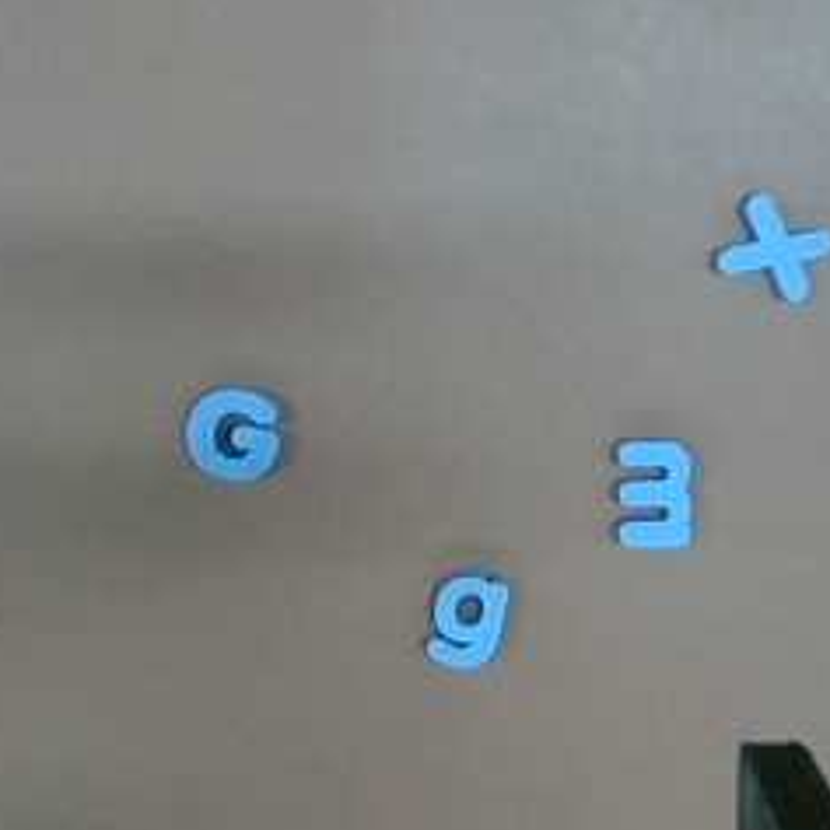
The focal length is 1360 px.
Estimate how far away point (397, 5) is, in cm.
44.8
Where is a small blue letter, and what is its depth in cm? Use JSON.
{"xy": [232, 436], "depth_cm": 46.0}
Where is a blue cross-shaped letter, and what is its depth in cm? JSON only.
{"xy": [768, 250], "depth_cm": 44.7}
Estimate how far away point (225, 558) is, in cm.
47.0
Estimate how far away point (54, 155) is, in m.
0.457
